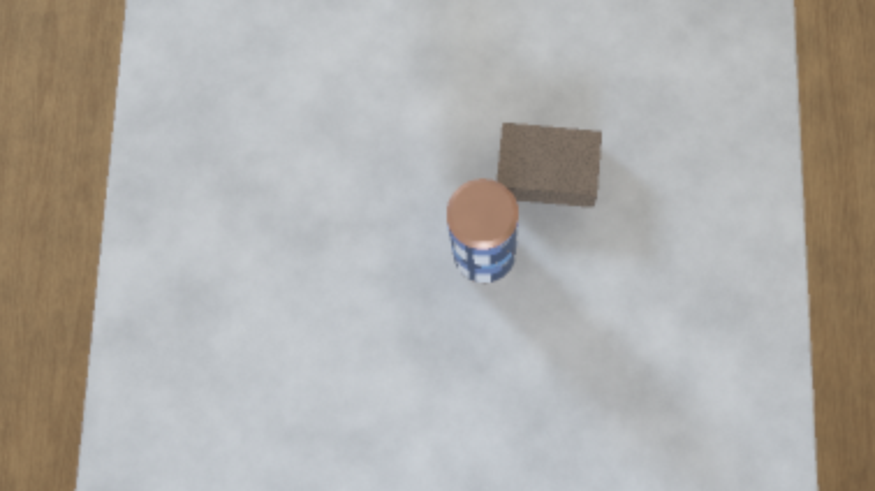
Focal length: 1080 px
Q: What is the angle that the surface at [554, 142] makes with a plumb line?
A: 90°
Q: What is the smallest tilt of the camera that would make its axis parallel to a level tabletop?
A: 76°
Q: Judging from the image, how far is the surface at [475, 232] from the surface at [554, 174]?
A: 14 cm
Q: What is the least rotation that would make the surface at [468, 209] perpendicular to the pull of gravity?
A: 0°
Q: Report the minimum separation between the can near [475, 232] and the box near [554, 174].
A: 2 cm
